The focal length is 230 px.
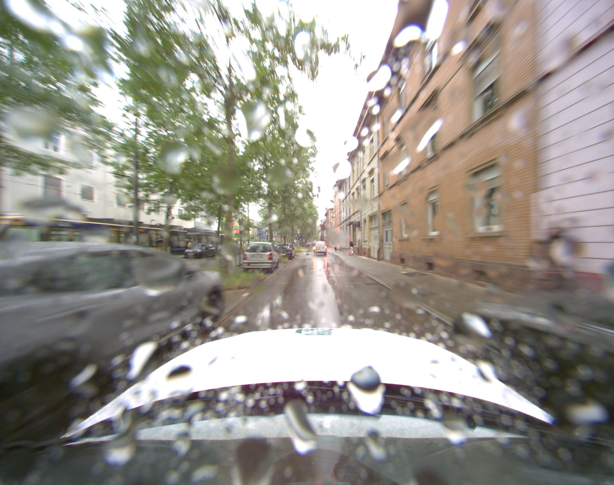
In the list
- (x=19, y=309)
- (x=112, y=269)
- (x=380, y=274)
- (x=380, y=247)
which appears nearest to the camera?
(x=19, y=309)

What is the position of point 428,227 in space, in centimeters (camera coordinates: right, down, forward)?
(514, -58, 1004)

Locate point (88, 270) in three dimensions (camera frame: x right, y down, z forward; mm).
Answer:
(-1988, 259, 2048)

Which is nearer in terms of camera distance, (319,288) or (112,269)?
(112,269)

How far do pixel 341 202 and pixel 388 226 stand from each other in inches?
941

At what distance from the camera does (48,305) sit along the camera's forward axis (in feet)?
5.57

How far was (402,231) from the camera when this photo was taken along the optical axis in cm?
1264

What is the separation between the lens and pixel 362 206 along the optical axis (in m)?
22.1

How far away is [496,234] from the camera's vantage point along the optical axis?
19.8 feet

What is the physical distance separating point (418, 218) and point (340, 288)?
567cm

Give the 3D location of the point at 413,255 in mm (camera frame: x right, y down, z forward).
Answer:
(4922, 699, 11101)

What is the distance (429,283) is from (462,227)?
208 centimetres

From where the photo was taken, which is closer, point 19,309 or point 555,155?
point 19,309

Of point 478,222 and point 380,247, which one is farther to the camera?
point 380,247

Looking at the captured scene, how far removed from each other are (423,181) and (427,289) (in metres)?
5.44

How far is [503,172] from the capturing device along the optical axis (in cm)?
589

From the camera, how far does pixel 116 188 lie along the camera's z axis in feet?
85.9

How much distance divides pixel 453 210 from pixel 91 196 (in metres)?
31.6

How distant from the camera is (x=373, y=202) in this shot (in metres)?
18.5

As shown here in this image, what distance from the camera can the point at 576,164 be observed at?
14.0 ft

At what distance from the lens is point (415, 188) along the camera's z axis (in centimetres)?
1093

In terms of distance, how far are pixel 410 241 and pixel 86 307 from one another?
39.1 feet

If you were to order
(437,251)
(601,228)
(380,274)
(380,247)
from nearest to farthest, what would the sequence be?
(601,228), (437,251), (380,274), (380,247)
